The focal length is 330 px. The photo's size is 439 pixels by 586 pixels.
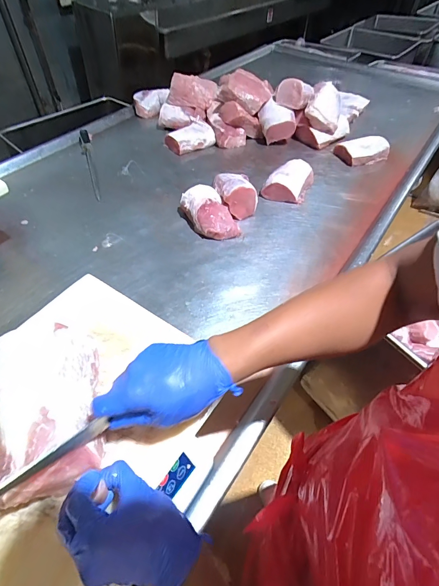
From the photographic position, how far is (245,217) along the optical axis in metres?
0.966

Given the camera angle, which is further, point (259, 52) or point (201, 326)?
point (259, 52)

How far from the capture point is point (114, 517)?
0.943 ft

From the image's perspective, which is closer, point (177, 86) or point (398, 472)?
point (398, 472)

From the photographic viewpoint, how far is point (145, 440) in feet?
1.283

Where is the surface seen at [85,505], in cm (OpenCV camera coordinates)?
(-11.6, 18.4, 28.7)

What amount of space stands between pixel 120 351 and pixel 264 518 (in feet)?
0.891

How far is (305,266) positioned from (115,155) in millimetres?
827

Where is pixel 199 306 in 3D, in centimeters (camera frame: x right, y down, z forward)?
(-4.6, 3.1, 74.3)

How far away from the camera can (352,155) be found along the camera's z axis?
114.3cm

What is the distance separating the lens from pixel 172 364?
336 mm

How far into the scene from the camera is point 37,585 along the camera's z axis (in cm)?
31.5

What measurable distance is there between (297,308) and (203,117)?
1265 mm

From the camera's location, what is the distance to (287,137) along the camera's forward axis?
1.242 m

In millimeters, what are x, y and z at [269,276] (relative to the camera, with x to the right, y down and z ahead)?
(122, -42, 813)

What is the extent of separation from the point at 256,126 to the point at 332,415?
3.578 feet

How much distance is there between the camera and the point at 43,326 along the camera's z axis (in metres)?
0.434

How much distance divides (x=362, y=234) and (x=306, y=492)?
2.470 feet

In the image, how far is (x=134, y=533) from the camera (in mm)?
286

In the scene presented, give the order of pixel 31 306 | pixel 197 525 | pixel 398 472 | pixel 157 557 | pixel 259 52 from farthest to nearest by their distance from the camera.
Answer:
pixel 259 52 > pixel 31 306 > pixel 197 525 > pixel 157 557 > pixel 398 472

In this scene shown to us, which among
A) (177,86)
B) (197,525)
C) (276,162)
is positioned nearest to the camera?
(197,525)

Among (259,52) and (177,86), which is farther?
(259,52)

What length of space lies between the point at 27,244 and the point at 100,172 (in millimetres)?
382
